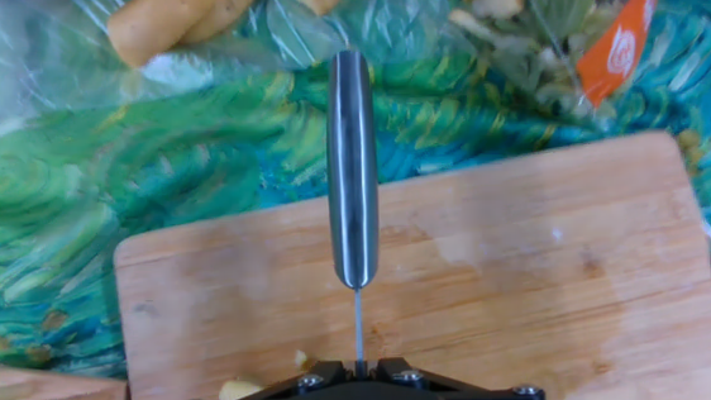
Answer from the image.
Estimate the camera's range to the spot at (123,275). In m, please. Answer in JSON. -> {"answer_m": 0.326}
Need depth of the spot at (187,217) from the camera. In m, please. Answer in JSON. -> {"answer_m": 0.345}
does the camera sit more than 0.14 m from the spot at (642,232)
Answer in JSON. -> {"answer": true}
Depth of the spot at (71,180) from the viewer? In m, please. Answer in JSON. -> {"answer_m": 0.347}
Estimate the camera's range to the spot at (29,334). In m, please. Answer in JSON. -> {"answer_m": 0.329}
Between the spot at (29,334) and the spot at (123,275), what's the distance? In m, please. Answer in JSON. -> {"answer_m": 0.065}
How far is the spot at (20,215) from where the picture was taken? In m, please. Answer in JSON. -> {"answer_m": 0.343}
Distance from camera to the spot at (161,174): does it exceed 0.7 m? Answer in JSON. -> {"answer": false}
